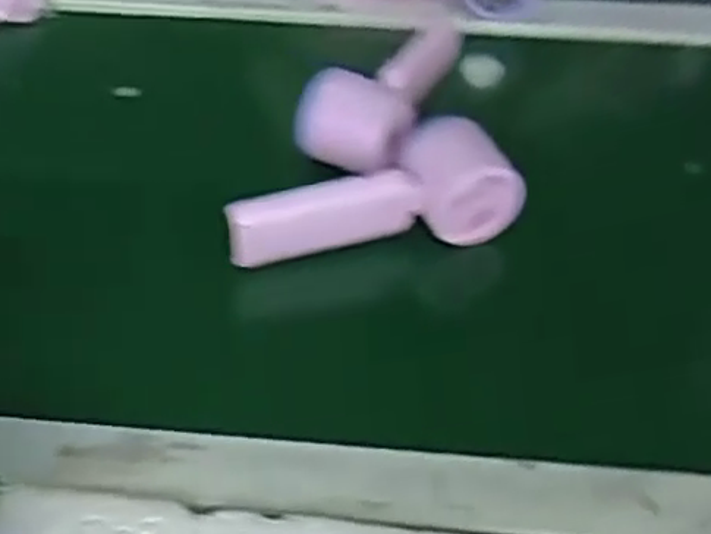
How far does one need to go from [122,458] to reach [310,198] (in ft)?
0.579

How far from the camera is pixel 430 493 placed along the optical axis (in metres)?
0.442

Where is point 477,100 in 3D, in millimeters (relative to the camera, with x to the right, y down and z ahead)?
(92, -127, 769)

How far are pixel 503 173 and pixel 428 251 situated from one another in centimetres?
6.5

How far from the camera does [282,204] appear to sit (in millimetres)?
522

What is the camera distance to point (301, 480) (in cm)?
44.9

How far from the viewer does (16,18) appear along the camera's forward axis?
710 mm

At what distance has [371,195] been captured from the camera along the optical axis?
1.766 ft

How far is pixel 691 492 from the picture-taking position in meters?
0.451

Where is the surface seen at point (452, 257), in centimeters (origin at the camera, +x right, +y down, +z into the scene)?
(5.7, -0.5, 58.5)

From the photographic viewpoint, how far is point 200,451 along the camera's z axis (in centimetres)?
45.1

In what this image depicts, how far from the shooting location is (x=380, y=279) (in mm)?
592

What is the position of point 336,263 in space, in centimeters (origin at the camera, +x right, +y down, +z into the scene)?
(-1.3, -0.1, 58.8)

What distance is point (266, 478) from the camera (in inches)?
17.64
